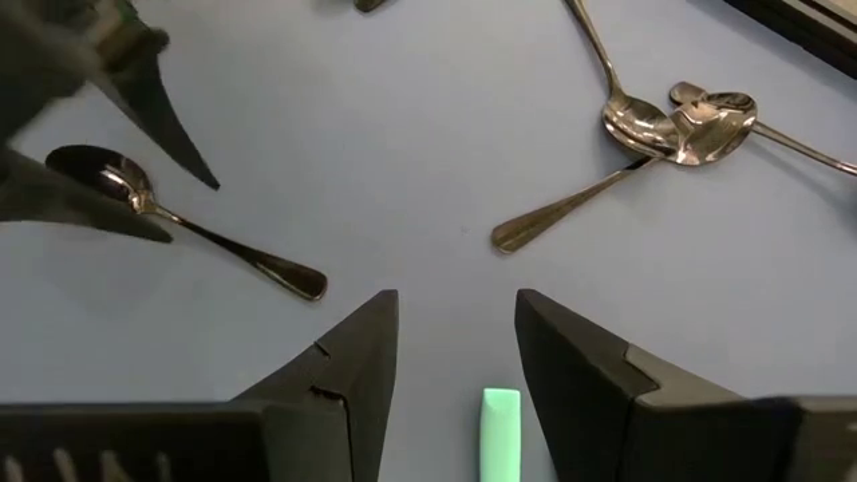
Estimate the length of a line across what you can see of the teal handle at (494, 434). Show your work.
Physical span ≈ 2.1 cm
Opposite edges: (478, 434), (521, 434)
Span in the image = 521 - 478 = 43 px
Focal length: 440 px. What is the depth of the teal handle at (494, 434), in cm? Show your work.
Depth = focal length × physical span / span in the image = 440 × 2.1 / 43 = 21.5 cm
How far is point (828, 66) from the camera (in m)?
0.281
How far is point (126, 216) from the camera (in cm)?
19.8
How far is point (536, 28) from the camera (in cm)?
29.3
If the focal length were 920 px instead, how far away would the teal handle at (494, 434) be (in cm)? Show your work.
Depth = focal length × physical span / span in the image = 920 × 2.1 / 43 = 44.9 cm
